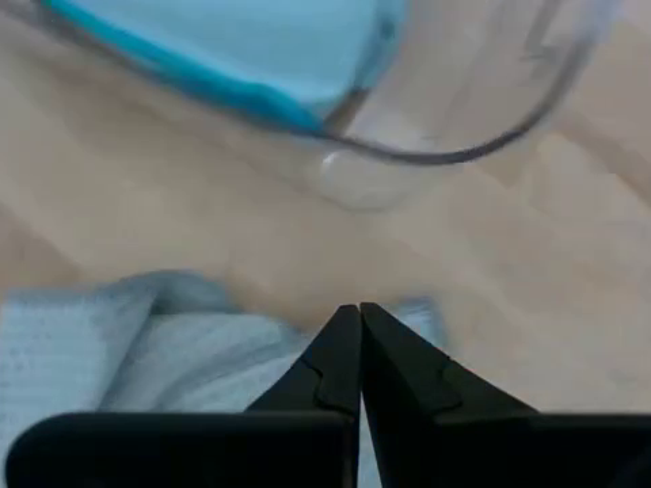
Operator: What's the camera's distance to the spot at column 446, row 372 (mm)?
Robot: Maybe 70 millimetres.
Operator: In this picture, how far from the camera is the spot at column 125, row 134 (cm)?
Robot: 20.1 centimetres from the camera.
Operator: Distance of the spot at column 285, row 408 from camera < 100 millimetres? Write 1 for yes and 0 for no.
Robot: 1
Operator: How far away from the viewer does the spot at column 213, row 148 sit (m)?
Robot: It's about 0.200 metres away.
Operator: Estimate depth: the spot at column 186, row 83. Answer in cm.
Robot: The depth is 19.0 centimetres.
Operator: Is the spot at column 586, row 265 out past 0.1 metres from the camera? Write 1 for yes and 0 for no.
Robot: 1
